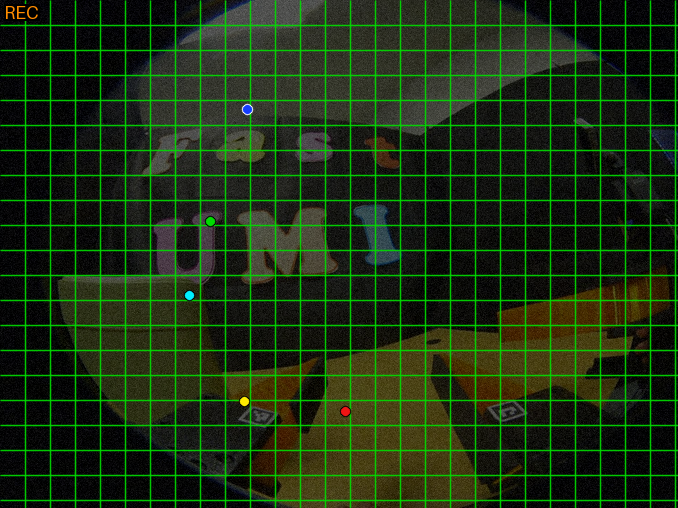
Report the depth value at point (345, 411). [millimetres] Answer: 316 mm
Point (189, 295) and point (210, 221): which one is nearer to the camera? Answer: Point (189, 295)
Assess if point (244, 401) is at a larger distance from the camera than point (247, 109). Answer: No
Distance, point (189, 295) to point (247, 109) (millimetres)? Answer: 2536 mm
